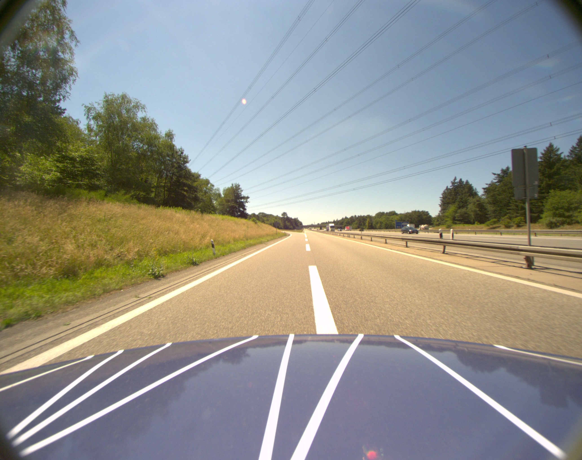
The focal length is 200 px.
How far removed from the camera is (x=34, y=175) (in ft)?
57.0

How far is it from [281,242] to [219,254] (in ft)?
41.1

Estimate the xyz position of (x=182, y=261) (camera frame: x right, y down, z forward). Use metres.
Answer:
(-5.17, 1.38, 9.61)

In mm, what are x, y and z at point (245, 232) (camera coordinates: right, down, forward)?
(-6297, 56, 27286)

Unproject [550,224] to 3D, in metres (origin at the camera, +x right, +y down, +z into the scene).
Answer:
(66.25, -2.12, 52.45)

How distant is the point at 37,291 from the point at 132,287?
191 cm

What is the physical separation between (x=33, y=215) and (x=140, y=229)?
12.7ft

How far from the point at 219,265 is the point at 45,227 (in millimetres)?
6151

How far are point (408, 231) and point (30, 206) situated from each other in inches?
1941

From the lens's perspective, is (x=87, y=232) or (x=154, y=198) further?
(x=154, y=198)

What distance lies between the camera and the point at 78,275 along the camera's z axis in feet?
20.1

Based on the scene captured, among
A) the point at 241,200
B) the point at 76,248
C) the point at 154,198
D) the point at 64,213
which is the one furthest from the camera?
the point at 241,200

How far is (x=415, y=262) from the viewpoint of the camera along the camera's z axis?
30.1 feet

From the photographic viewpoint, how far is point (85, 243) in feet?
24.5

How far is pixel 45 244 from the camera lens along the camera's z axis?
6.53 metres

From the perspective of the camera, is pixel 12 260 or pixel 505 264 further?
pixel 505 264

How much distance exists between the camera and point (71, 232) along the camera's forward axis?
314 inches

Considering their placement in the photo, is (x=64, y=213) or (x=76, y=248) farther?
(x=64, y=213)

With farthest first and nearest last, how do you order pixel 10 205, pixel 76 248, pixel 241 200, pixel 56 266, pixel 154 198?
pixel 241 200 > pixel 154 198 > pixel 10 205 > pixel 76 248 > pixel 56 266

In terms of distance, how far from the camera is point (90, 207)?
37.0 ft

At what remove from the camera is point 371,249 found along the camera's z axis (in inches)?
568

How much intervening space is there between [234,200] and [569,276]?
5383cm

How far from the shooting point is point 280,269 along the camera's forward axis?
8.47 m
